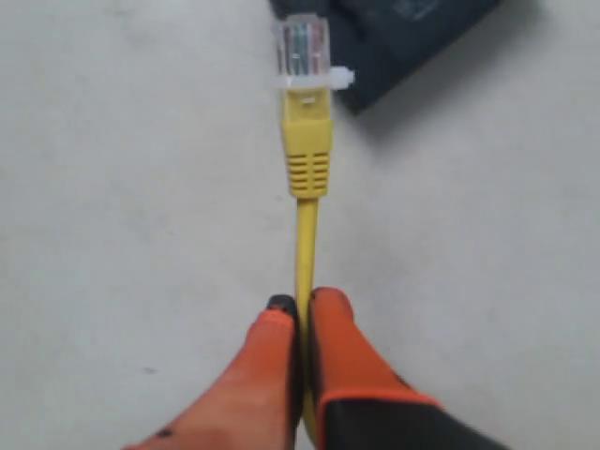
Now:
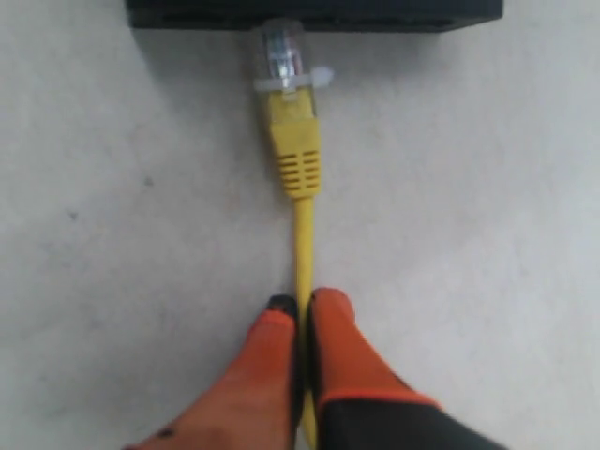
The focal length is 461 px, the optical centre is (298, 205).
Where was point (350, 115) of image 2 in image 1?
[457, 126]
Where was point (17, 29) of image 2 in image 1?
[249, 105]
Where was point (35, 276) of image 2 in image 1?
[262, 245]
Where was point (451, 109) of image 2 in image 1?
[546, 110]
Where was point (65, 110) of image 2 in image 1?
[274, 146]
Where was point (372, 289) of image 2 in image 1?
[493, 257]
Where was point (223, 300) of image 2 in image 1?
[375, 263]
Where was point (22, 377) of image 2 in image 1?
[256, 307]
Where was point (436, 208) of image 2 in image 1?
[544, 190]
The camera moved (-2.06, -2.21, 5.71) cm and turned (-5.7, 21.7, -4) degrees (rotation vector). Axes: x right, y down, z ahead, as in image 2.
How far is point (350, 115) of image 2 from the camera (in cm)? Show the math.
Same point in image 1: (457, 126)
Lens distortion: small
With the camera's turn undone = (457, 126) rotated by (5.7, -21.7, 4) degrees = (284, 88)
Disparity in x = 284 - 350 = -66 px
Pixels from centre = 284 - 298 = -14 px
Depth = (focal length × move right - pixels from centre × move ahead) / disparity = (461 × (-2.06) - (-14) × 5.71) / (-66) = (-949.66 - (-79.94)) / (-66) = -869.72 / (-66) = 13.2 cm
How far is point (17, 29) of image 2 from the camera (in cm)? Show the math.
Same point in image 1: (249, 105)
Lens distortion: small
With the camera's turn undone = (249, 105) rotated by (5.7, -21.7, 4) degrees = (61, 29)
Disparity in x = 61 - 17 = 44 px
Pixels from centre = 61 - 298 = -237 px
Depth = (focal length × move right - pixels from centre × move ahead) / disparity = (461 × (-2.06) - (-237) × 5.71) / 44 = (-949.66 - (-1353.27)) / 44 = 403.61 / 44 = 9.2 cm
